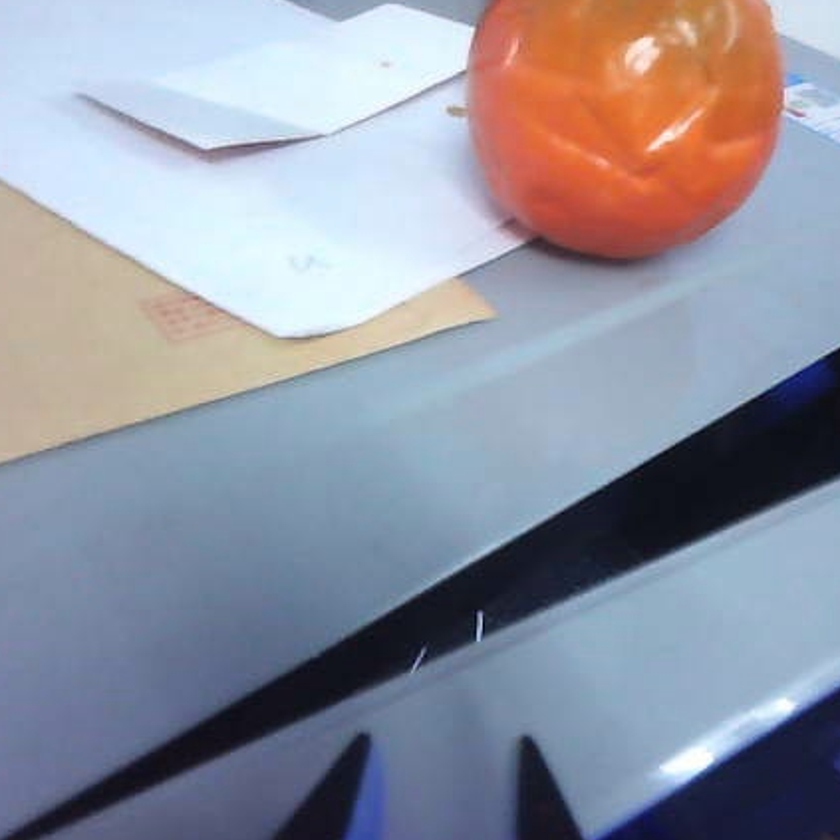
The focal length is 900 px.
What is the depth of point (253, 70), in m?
0.277
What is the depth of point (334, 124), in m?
0.259
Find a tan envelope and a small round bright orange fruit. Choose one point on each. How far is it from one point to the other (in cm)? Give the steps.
Tan envelope: pixel (42, 328), depth: about 17.1 cm
Small round bright orange fruit: pixel (620, 88), depth: about 18.6 cm
Difference across the image: about 12.2 cm
Depth difference = 18.6 - 17.1 = 1.5 cm
Total distance = sqrt(difference across the image^2 + depth difference^2) = sqrt(12.2^2 + 1.5^2) = 12.3 cm
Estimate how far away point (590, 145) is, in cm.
19.3
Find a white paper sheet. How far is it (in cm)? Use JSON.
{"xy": [261, 171], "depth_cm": 23.2}
